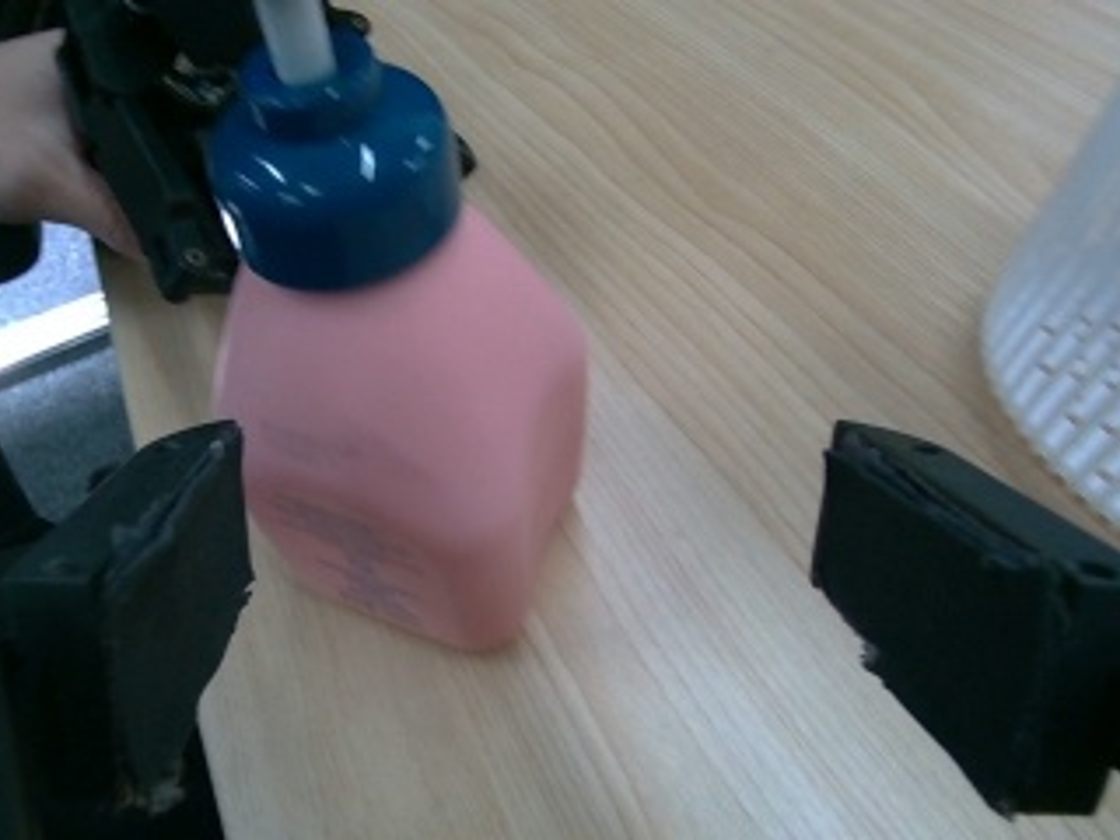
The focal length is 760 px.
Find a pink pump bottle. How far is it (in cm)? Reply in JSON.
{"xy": [400, 390], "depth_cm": 12.7}
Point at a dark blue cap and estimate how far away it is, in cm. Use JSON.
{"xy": [334, 169], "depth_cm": 10.6}
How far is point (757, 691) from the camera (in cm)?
18.1
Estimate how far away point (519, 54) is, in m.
0.365
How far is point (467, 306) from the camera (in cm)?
12.8
